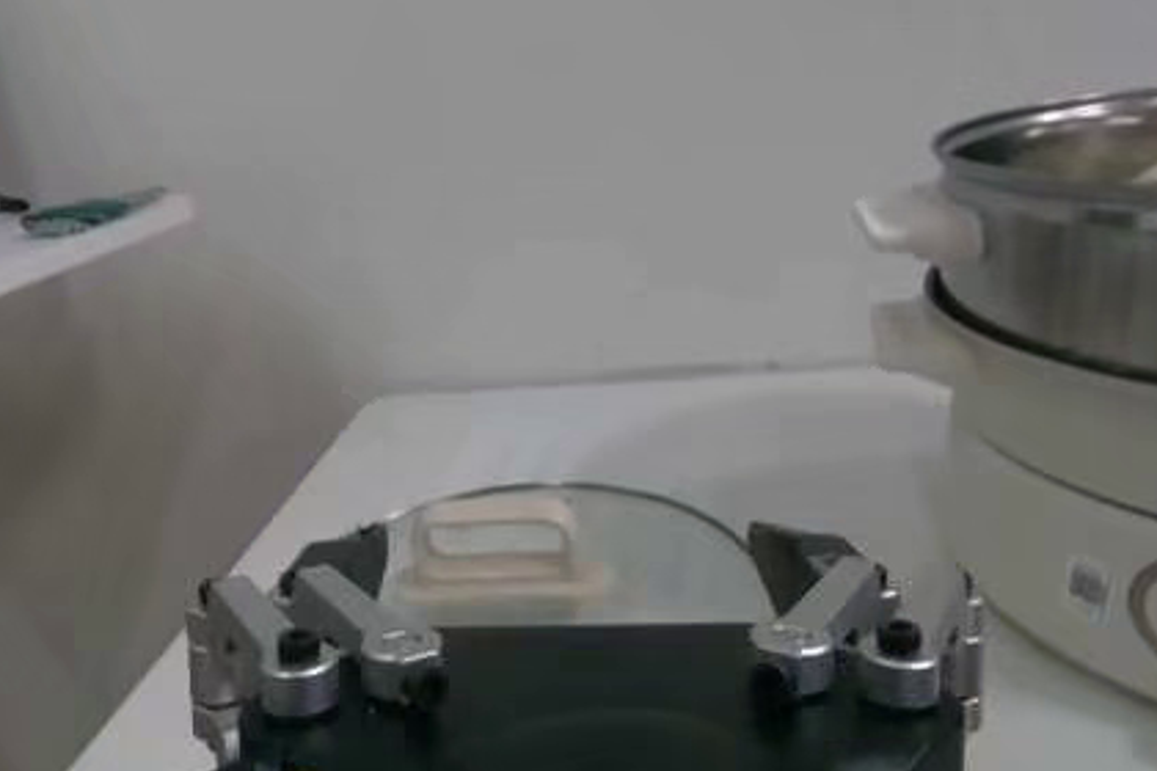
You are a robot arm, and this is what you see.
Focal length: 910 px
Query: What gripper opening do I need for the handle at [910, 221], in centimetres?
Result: about 5.2 centimetres
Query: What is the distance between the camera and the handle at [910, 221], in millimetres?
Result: about 394 millimetres
